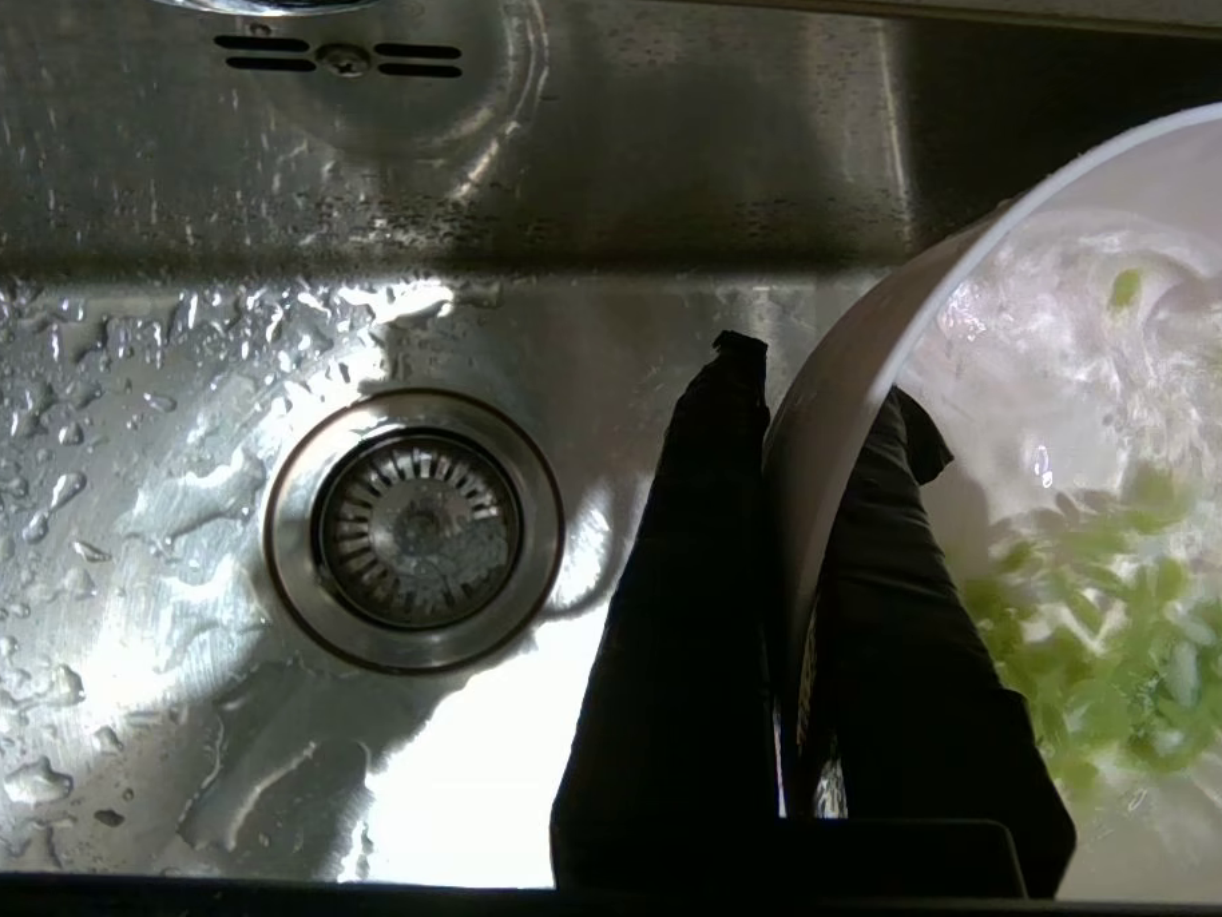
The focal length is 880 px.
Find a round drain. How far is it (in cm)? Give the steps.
Location: (412, 507)
Edges: (279, 587), (548, 475)
Apparent size = sqrt((548 - 279)**2 + (587 - 475)**2) = 291 px
Actual size ~ 11.5 cm
Distance = focal length * actual size / apparent size = 880 * 11.5 / 291 = 34.8 cm
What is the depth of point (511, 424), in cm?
36.7
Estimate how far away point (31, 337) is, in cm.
31.7
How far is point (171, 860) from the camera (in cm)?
33.7
